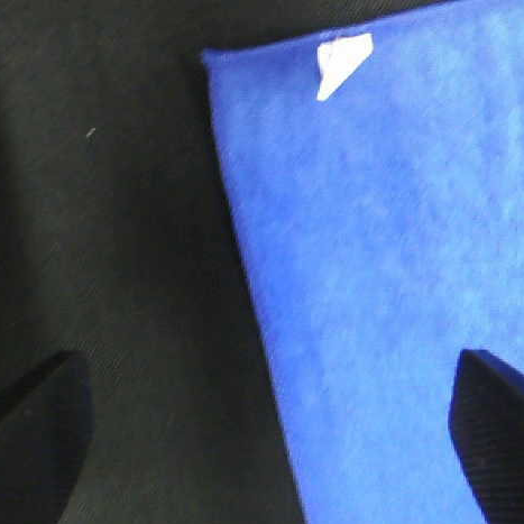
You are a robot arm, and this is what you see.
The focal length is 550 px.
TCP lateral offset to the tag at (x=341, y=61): right: 3.5 cm
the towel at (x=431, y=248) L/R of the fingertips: right
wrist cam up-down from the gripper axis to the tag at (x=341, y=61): up: 6.0 cm
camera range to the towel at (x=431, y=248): 27.9 cm
